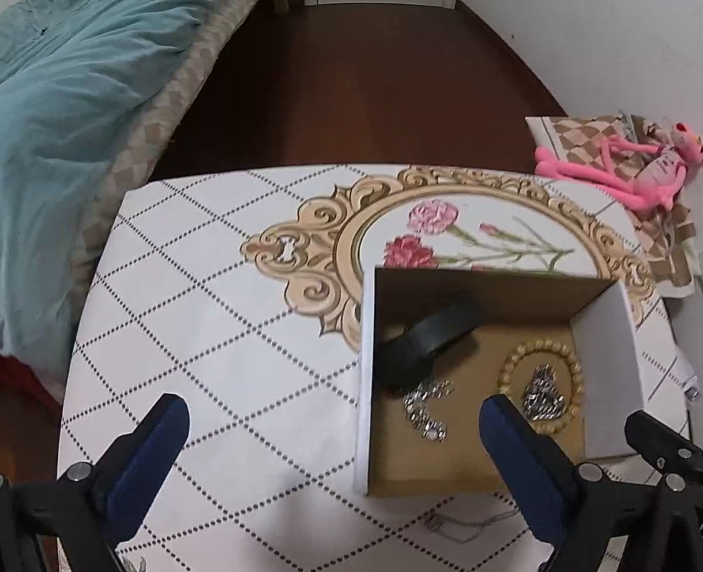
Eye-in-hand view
### Would you say pixel (465, 203) sits under 130 mm away from the camera?
no

### How distant is pixel (203, 335) from pixel (542, 251) in mm? A rough figure will do. Reply in plain English.
My estimate is 291 mm.

### Pixel (203, 335) is how far from the camera in mm? A rough figure will do. Reply in plain English.
I'd estimate 245 mm.

### Depth comparison between pixel (339, 52) and pixel (172, 67): which is farther? Reply in plain English.
Pixel (339, 52), I'd say.

### From this vantage point, how far off is pixel (343, 295) in mm? A rough figure will do. Reply in plain English.
Pixel (343, 295) sits about 262 mm away.

### What depth would a depth sensor at the camera report for pixel (73, 165) in mm? A rough figure will do. Reply in plain English.
About 250 mm.

### What's the z-distance of pixel (542, 251) from the camera in mm? A rough figure will do. Reply in plain English.
Roughly 283 mm from the viewpoint.

### Distance of pixel (73, 165) relative to pixel (339, 52) in mm? A rough figure will do. Reply in plain English.
The distance is about 1401 mm.

